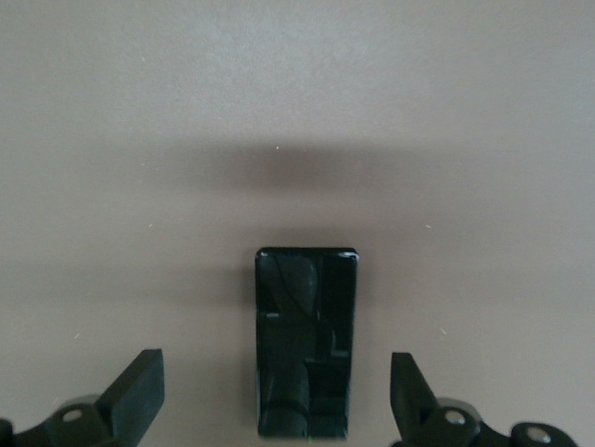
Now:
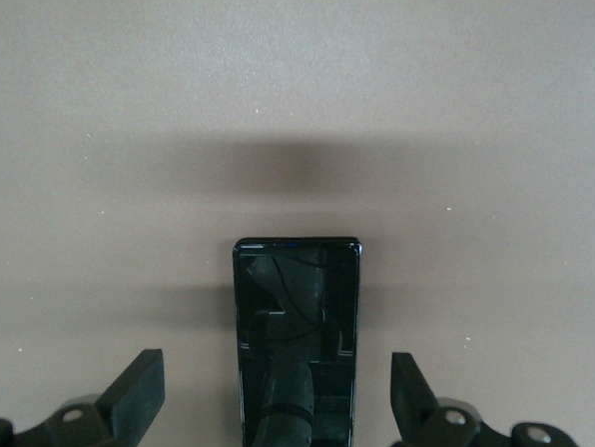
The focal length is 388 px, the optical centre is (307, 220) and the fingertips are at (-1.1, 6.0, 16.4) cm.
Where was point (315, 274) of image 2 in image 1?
[311, 273]
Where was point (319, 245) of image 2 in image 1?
[319, 253]
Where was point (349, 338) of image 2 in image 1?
[344, 338]
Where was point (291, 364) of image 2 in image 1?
[288, 363]
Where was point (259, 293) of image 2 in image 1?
[265, 291]
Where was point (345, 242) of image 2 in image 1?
[344, 251]
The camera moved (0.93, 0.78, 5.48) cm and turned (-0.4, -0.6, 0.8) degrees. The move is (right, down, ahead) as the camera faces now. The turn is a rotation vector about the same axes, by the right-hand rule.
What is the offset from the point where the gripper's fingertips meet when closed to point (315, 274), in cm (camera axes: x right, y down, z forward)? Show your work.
Same point in image 1: (311, 273)
Lens distortion: small
Corrected for the turn = (311, 273) rotated by (0.4, 0.6, -0.8) degrees = (316, 270)
Disparity in y = 270 - 274 = -4 px, too small to triangulate
Estimated depth ≈ 21.4 cm
Right of the camera = (x - centre x) · depth / focal length = (315 - 307) · 21.4 / 388 = 0.4 cm
Down from the camera = (y - centre y) · depth / focal length = (274 - 220) · 21.4 / 388 = 3.0 cm
From the fingertips = (right, down, depth) - fingertips = (0.4, 3.0, 21.4) - (-1.1, 6.0, 16.4) = (1.5, -3.0, 5.0) cm
Would the fingertips close on that exact spot? no
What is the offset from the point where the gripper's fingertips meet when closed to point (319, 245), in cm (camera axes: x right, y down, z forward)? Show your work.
Same point in image 1: (319, 253)
Lens distortion: small, but the shift is too small to rely on once the turn is undone
Estimated depth ≈ 21.1 cm
Right of the camera = (x - centre x) · depth / focal length = (319 - 307) · 21.1 / 388 = 0.7 cm
Down from the camera = (y - centre y) · depth / focal length = (245 - 220) · 21.1 / 388 = 1.4 cm
From the fingertips = (right, down, depth) - fingertips = (0.7, 1.4, 21.1) - (-1.1, 6.0, 16.4) = (1.8, -4.6, 4.7) cm
Would the fingertips close on that exact spot? no
